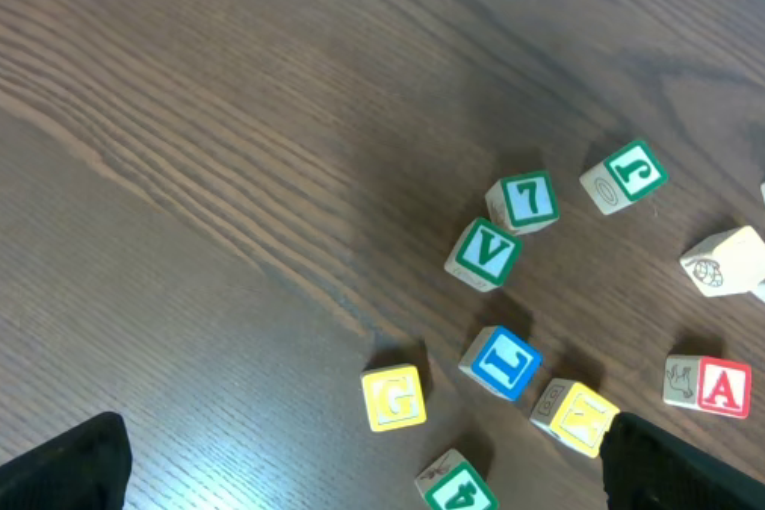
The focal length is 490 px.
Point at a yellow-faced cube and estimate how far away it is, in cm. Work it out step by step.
Position in the image: (390, 383)
Opposite edges: (366, 403), (423, 391)
Apparent span = sqrt((423 - 366)^2 + (403 - 391)^2) = 58 px
Real span ≈ 3.1 cm
Depth = focal length * real span / apparent span = 490 * 3.1 / 58 = 26.2 cm
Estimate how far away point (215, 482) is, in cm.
28.0
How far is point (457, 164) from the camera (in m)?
0.314
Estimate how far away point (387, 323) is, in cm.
29.8
